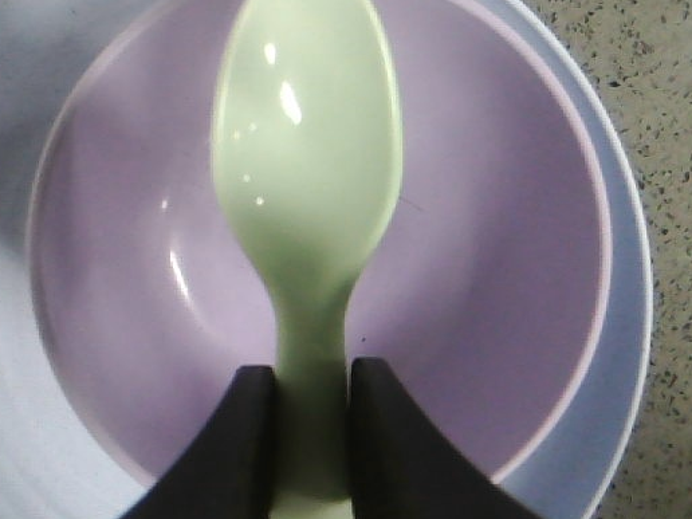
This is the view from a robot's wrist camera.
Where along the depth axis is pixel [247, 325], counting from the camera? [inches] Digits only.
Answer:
8
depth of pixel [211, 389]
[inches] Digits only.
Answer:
7
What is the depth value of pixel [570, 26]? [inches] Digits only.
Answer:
9
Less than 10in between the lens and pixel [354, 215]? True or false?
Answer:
true
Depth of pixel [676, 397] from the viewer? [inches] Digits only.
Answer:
9
